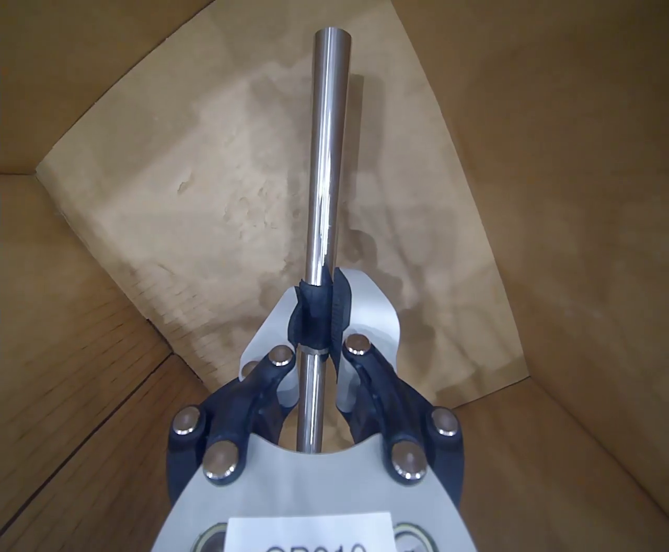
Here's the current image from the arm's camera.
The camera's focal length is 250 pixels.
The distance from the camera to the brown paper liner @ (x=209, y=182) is 15 cm.
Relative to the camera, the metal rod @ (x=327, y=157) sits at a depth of 10 cm.
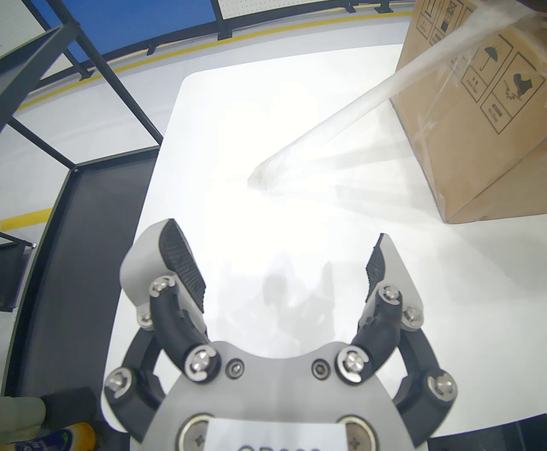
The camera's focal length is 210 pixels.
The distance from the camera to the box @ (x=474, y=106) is 16 cm.
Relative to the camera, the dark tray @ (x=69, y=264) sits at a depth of 46 cm.
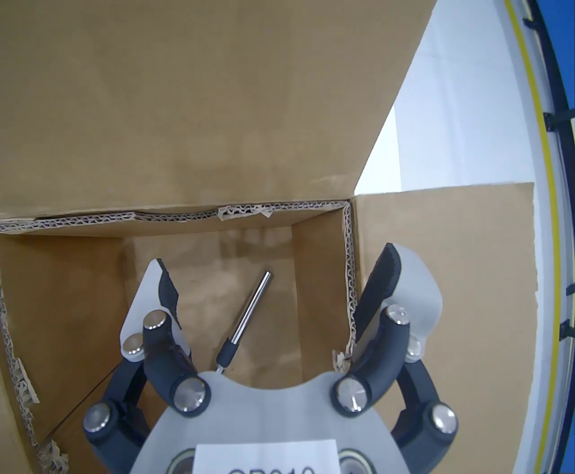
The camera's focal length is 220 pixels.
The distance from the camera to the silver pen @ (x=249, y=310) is 28 cm.
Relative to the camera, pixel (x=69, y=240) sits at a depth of 18 cm.
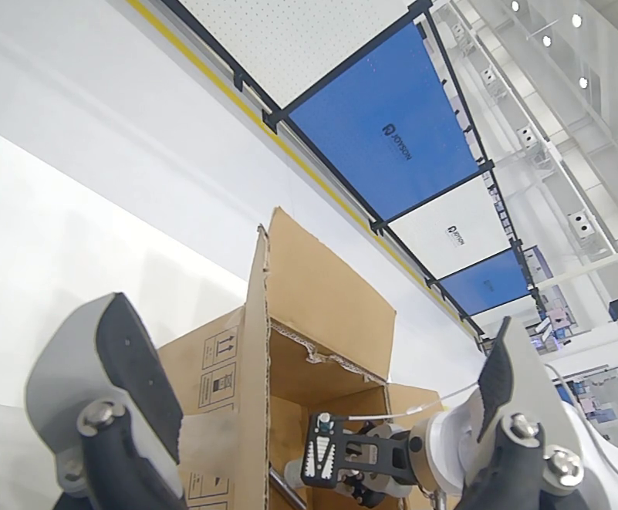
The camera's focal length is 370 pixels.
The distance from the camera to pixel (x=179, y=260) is 54 cm.
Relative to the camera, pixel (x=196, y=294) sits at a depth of 53 cm.
